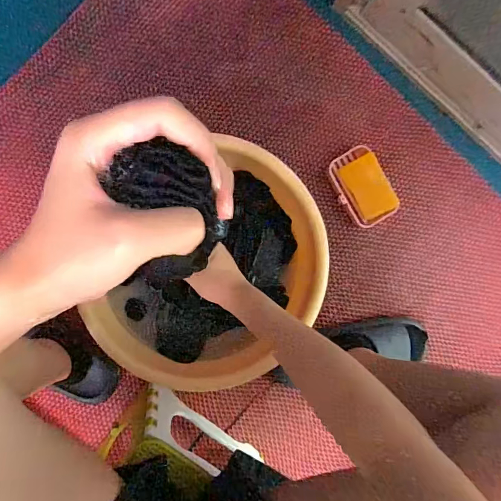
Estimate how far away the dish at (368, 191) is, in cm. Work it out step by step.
Opposite edges: (344, 153), (380, 221)
Physical span: about 13.5 cm
Span in the image = sqrt((380 - 344)^2 + (221 - 153)^2) = 77 px
Focal length: about 390 px
Depth = focal length * physical span / span in the image = 390 * 13.5 / 77 = 68.4 cm
